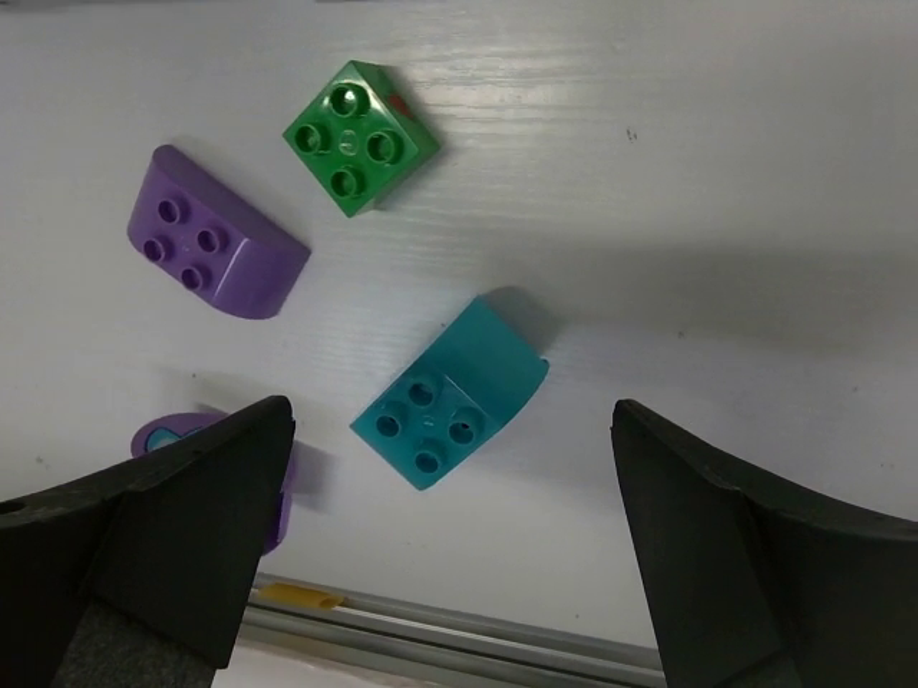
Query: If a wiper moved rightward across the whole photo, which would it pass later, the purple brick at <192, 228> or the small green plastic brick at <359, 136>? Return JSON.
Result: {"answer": "the small green plastic brick"}
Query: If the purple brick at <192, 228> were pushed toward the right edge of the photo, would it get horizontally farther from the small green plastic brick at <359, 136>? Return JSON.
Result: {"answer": "no"}
